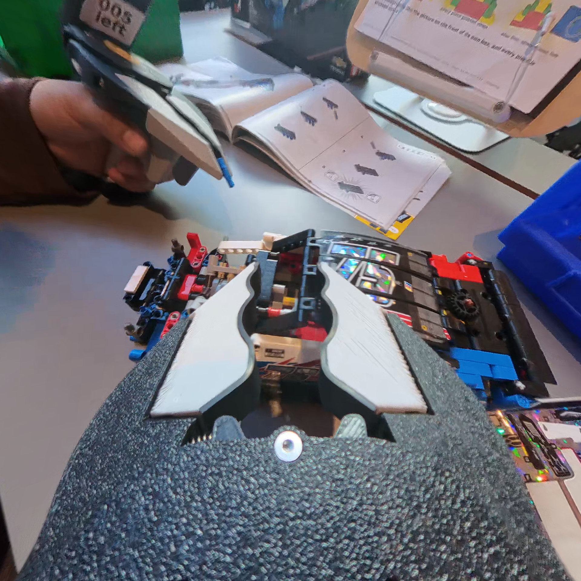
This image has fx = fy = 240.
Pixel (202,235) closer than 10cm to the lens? No.
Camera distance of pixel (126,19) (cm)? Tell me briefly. It's 20.2cm away.
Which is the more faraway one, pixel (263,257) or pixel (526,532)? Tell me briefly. That would be pixel (263,257).
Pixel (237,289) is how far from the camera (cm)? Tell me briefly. 10.9cm or so.
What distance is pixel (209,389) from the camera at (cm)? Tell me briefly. 6.7cm or so.
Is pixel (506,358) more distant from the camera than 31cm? No.
